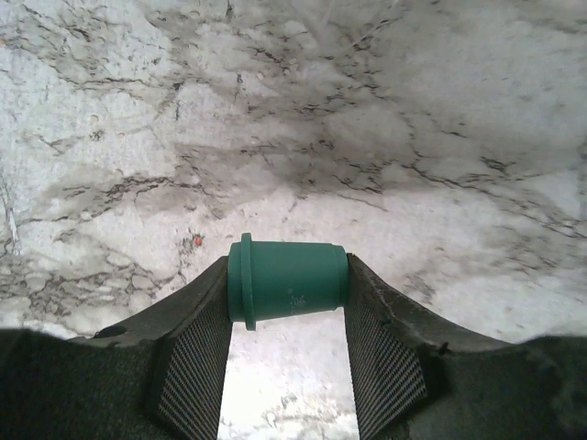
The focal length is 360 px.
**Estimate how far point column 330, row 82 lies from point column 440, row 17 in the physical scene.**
Close to 6.2 centimeters.

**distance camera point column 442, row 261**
About 19.4 centimeters.

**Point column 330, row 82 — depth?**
Roughly 18.3 centimeters from the viewpoint.

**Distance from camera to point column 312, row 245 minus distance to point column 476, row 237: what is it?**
Roughly -5.3 centimeters.

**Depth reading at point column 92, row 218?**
The depth is 19.9 centimeters.

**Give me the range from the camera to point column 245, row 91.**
Roughly 18.5 centimeters from the viewpoint.

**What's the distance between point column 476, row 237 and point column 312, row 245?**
roughly 10.5 centimeters

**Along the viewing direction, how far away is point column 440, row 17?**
Estimated at 17.7 centimeters.

